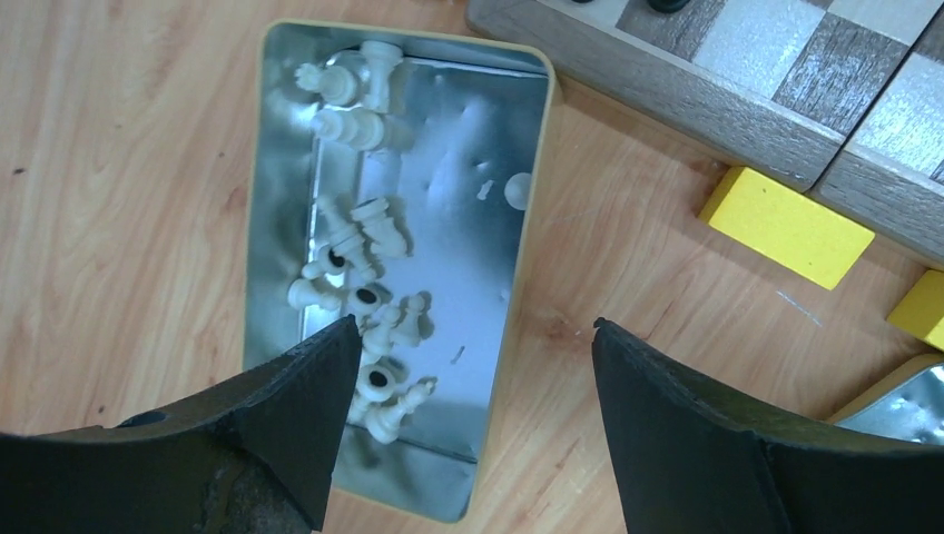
Operator: Is the gripper going to be short of the metal tin seen at 473,86 even after moving 280 mm in the direction it points?
Robot: No.
Operator: how far in front of the tool tip is the white pawn seen at 404,334, along the approach
Measure in millimeters.
Robot: 40 mm.
Operator: left or right of the gripper, the white pawn seen at 404,334?
Robot: Left.
Operator: Sighting down the gripper, is the metal tin seen at 473,86 within 30 mm of that line?
Robot: Yes.
